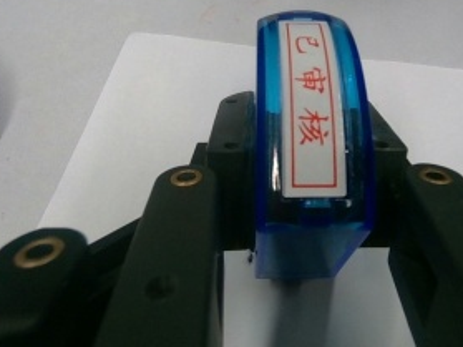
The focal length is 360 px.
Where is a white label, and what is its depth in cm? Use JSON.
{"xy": [314, 175], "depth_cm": 7.2}
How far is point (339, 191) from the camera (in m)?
0.072
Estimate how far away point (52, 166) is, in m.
0.116
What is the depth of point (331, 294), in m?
0.099
